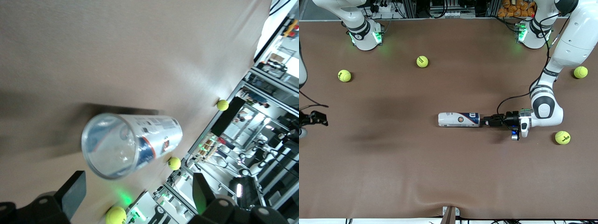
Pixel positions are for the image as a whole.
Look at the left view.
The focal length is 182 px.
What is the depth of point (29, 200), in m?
0.220
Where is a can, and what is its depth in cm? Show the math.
Position in the image: (133, 142)
Edge pixels: (117, 114), (144, 166)
Size in pixels = √((144 - 117)² + (166 - 114)²) = 59 px
Physical size ≈ 7.8 cm
Distance from the camera = focal length × physical size / size in pixels = 182 × 7.8 / 59 = 24.1 cm
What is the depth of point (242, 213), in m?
0.102
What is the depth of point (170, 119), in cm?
34.5
